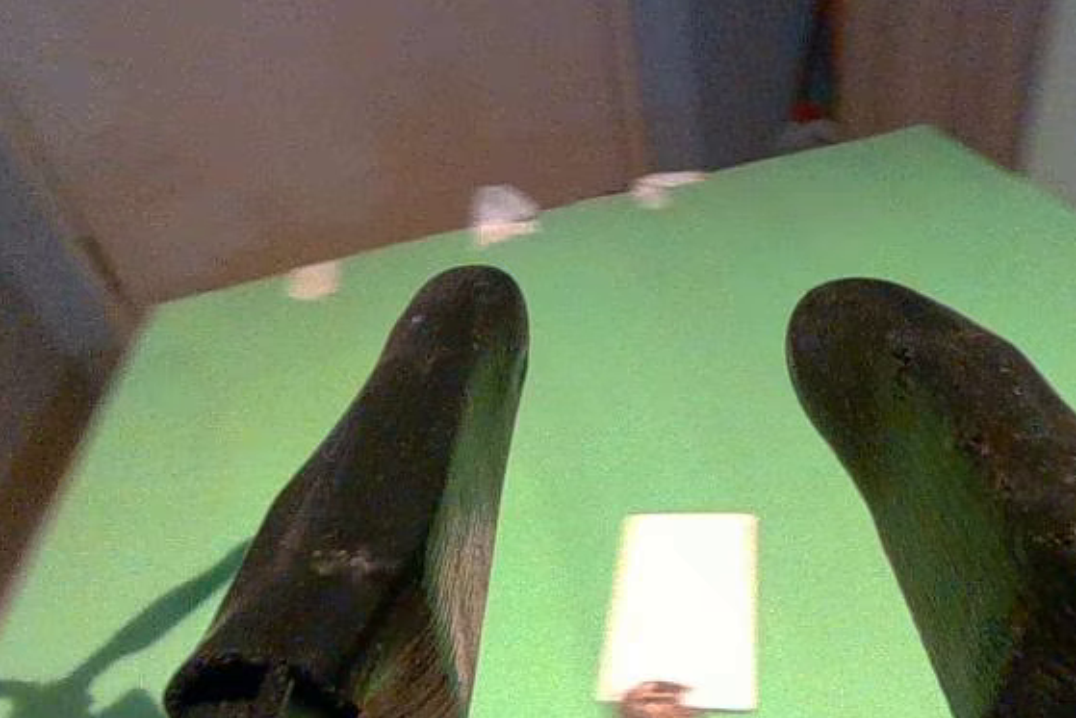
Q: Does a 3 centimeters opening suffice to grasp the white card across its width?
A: Nope.
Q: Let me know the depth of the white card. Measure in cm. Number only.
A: 27.8
